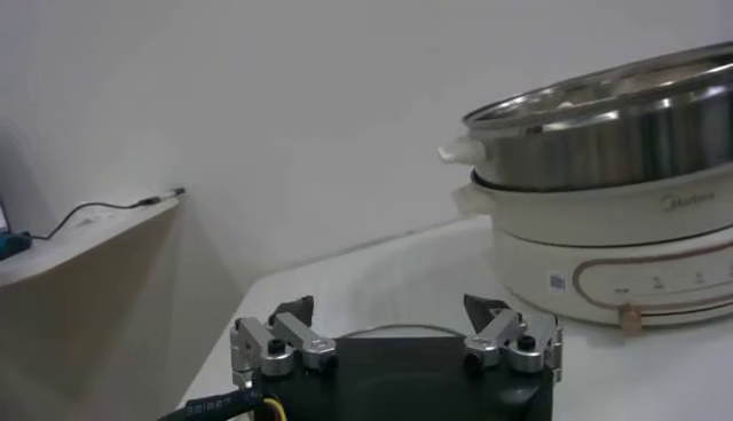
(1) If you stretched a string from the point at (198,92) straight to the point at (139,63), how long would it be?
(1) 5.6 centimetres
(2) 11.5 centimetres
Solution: 2
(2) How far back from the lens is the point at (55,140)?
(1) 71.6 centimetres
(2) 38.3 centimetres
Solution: 1
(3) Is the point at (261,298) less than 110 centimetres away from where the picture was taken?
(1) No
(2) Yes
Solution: 2
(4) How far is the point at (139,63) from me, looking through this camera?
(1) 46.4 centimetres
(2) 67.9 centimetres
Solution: 2
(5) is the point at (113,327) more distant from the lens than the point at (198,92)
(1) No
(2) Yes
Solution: 2
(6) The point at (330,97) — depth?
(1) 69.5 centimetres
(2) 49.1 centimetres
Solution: 1
